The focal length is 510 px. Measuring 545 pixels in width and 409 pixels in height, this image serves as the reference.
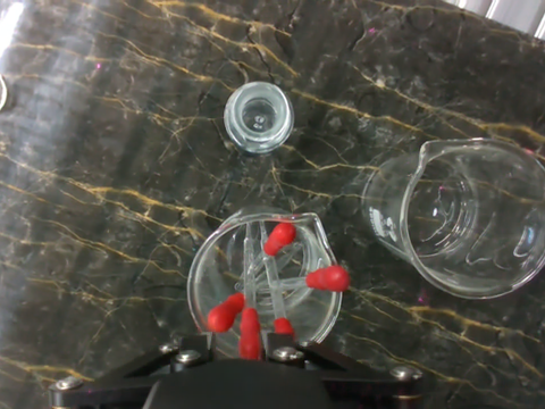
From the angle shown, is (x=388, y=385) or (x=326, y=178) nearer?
(x=388, y=385)

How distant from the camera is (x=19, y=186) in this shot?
37.6 centimetres

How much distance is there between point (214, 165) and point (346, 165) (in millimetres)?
99

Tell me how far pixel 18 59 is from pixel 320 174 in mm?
238

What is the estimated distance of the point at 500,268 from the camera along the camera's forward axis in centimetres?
31.1

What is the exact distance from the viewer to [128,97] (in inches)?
14.71

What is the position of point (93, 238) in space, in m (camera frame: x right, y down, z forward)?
(-0.135, 0.025, 0.380)

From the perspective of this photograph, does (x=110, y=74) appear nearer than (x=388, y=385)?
No

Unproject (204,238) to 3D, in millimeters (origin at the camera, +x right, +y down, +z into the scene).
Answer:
(-51, 25, 383)

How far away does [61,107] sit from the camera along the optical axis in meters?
0.373

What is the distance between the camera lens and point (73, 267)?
38.1 centimetres

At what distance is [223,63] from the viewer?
1.227 feet

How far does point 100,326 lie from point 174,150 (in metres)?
0.145

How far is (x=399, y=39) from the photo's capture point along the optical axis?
377 millimetres

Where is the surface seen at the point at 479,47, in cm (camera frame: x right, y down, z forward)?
(14.9, -11.3, 37.9)

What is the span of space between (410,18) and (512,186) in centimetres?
14.2

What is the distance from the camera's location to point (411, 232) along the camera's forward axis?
38.5cm

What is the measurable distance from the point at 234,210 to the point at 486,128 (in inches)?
7.61

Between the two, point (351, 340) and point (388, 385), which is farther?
point (351, 340)

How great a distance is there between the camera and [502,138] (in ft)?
1.259

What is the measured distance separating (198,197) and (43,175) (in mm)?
116
